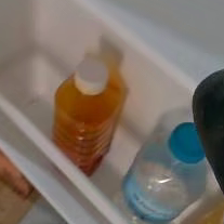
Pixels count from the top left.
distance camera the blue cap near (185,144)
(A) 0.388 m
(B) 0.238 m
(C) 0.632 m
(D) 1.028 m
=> (A) 0.388 m
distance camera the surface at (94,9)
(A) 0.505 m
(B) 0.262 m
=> (B) 0.262 m
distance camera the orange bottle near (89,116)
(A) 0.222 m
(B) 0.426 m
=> (B) 0.426 m
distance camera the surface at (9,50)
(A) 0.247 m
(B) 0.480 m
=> (B) 0.480 m
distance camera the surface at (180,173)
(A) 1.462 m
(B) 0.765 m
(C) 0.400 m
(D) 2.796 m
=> (C) 0.400 m
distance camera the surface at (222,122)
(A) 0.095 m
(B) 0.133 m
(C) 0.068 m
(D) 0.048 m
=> (A) 0.095 m
